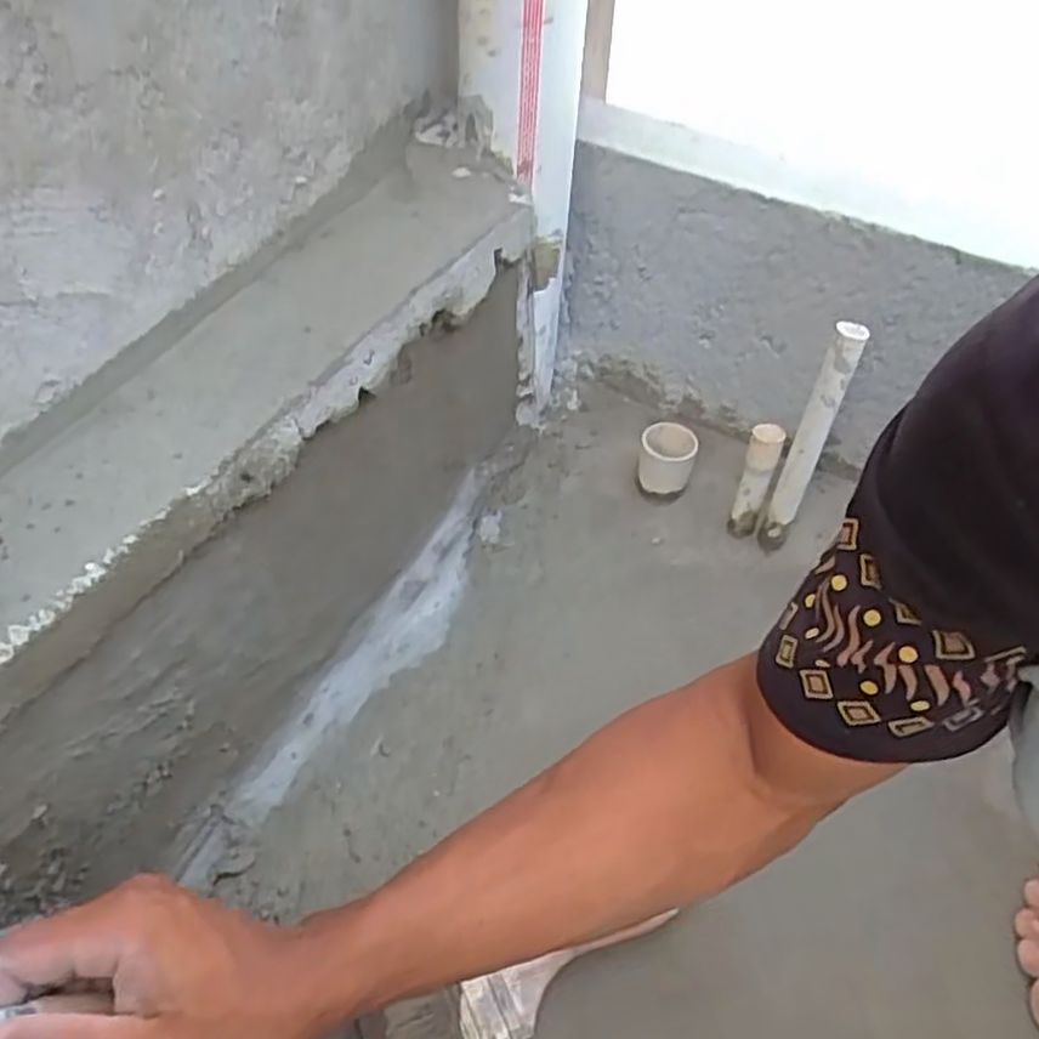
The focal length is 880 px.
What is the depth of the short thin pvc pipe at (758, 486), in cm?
72.9
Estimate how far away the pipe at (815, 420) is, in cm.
68.5
